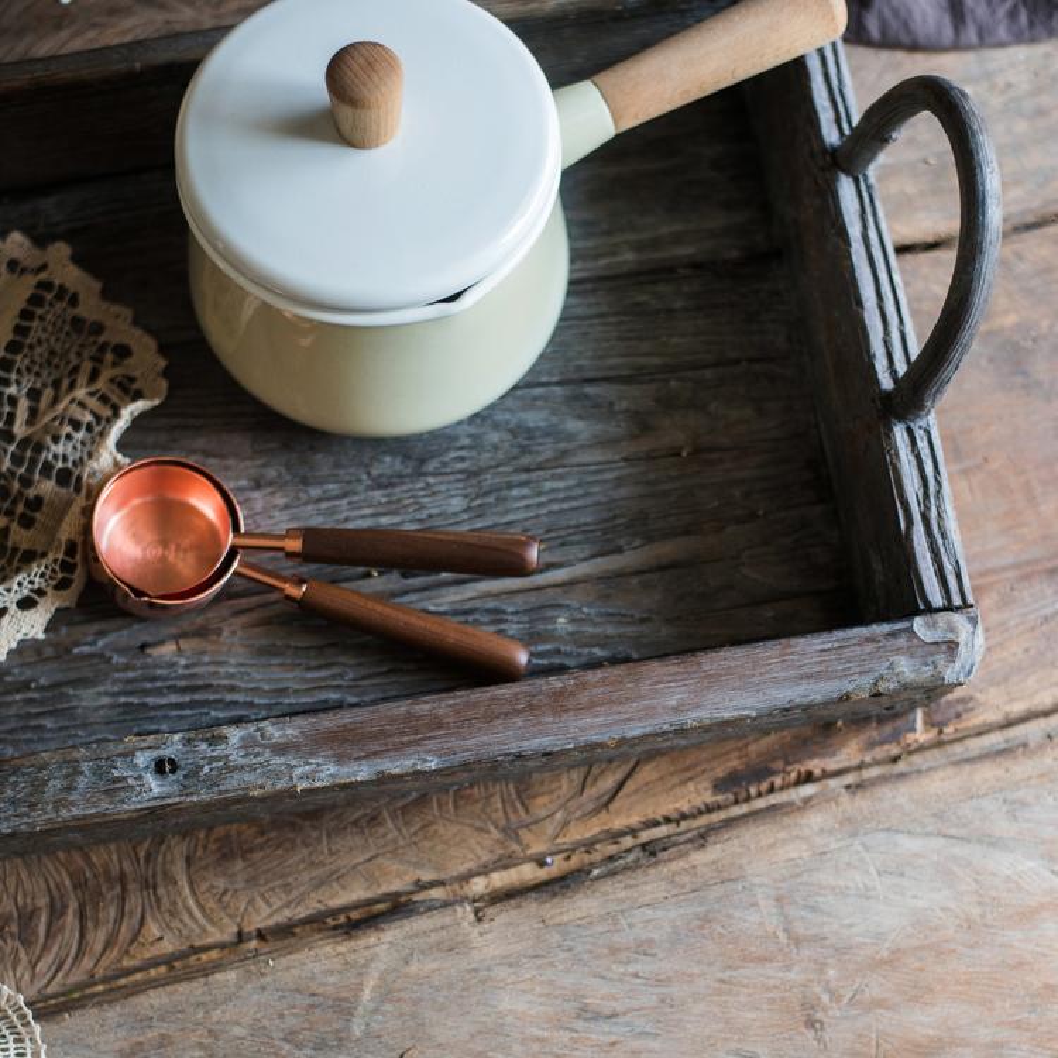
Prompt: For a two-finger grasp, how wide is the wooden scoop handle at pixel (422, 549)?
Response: 15 mm

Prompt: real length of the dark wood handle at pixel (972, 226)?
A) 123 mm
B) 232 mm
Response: A)

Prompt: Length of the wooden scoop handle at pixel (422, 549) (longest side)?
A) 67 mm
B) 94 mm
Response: B)

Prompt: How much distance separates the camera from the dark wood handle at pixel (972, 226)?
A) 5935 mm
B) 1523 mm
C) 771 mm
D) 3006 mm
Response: C)

